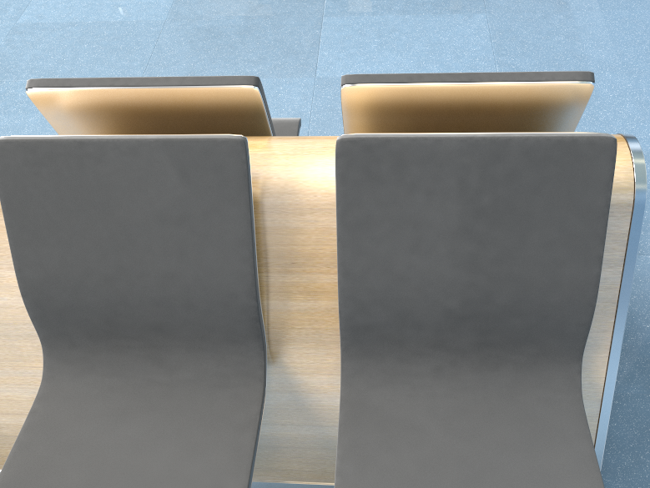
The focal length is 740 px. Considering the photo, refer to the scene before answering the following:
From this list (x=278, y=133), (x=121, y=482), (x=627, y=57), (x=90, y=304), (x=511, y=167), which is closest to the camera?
(x=511, y=167)

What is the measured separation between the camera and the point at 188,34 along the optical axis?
333cm

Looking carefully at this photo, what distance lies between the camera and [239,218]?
140cm

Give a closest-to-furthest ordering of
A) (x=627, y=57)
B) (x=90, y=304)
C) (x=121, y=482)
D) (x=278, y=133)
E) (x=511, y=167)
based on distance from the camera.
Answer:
(x=511, y=167)
(x=121, y=482)
(x=90, y=304)
(x=278, y=133)
(x=627, y=57)

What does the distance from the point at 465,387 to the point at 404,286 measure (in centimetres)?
28

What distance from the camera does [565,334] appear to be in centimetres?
147

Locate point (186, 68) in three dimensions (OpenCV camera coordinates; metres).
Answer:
(-0.59, -0.75, 3.14)

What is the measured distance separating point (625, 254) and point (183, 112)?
954 millimetres

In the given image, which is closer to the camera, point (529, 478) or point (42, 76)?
point (529, 478)

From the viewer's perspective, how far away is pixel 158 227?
1418 millimetres

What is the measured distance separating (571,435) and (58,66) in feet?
8.75

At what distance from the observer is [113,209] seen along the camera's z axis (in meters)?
1.41

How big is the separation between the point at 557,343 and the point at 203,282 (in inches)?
28.2

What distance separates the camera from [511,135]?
130cm

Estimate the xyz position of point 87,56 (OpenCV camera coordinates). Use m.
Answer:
(-1.06, -0.83, 3.25)

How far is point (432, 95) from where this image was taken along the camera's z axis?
4.82 feet

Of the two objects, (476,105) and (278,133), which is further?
(278,133)

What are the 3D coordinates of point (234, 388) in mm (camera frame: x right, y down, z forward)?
(-193, 305, 1570)

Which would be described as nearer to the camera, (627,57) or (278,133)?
(278,133)

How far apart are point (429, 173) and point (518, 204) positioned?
0.57 ft

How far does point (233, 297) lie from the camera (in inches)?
58.0

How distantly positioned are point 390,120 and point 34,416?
972mm

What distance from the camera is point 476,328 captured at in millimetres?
1479
